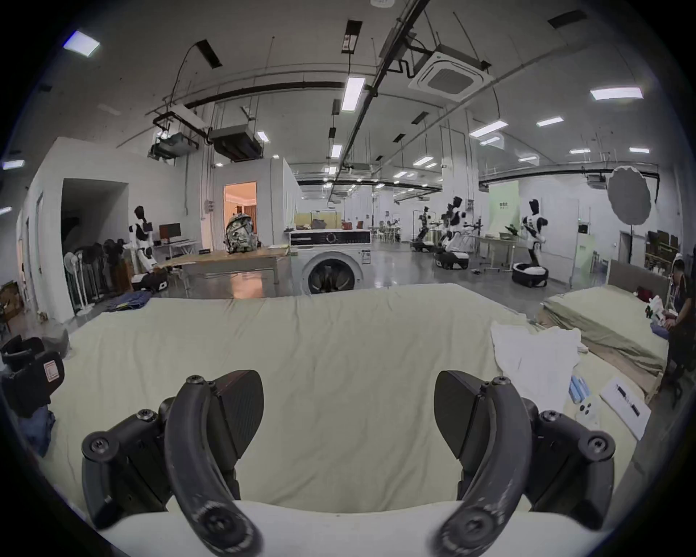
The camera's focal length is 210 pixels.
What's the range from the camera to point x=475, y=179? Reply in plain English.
About 5.41 meters from the camera.

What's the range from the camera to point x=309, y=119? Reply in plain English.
About 6.13 meters from the camera.

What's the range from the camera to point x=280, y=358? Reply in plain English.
About 0.47 meters from the camera.

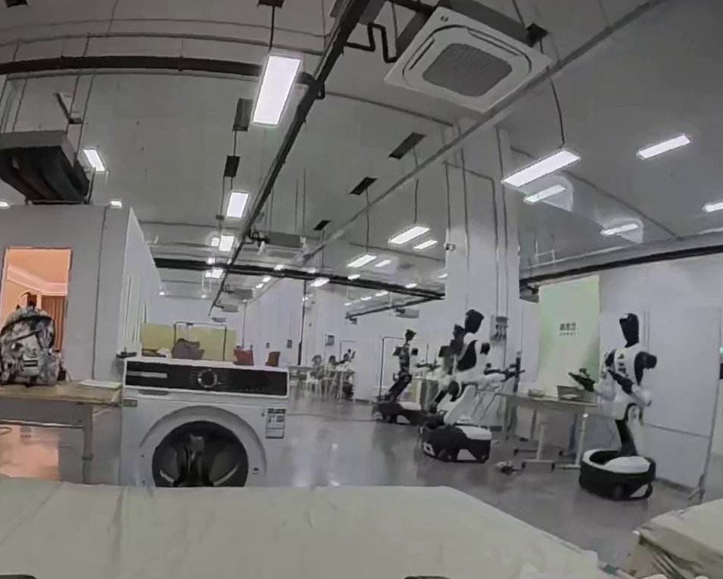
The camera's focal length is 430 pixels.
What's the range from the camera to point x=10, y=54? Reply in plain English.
About 3.88 meters from the camera.

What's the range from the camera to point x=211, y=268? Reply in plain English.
About 7.47 meters from the camera.

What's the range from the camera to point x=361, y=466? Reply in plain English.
About 3.74 meters from the camera.

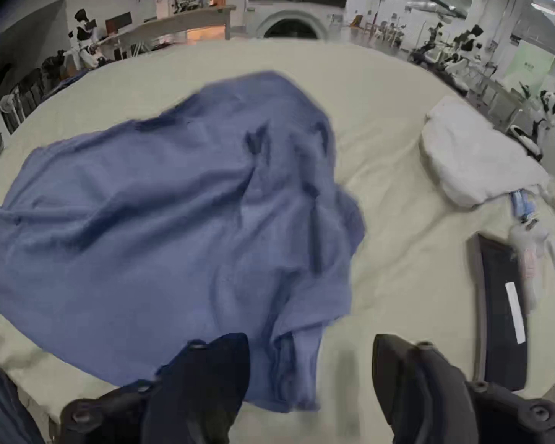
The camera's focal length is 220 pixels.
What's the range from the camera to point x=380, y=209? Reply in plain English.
About 0.18 meters from the camera.

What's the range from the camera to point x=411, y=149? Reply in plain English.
About 0.23 meters from the camera.

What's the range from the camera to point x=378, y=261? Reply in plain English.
About 0.15 meters from the camera.

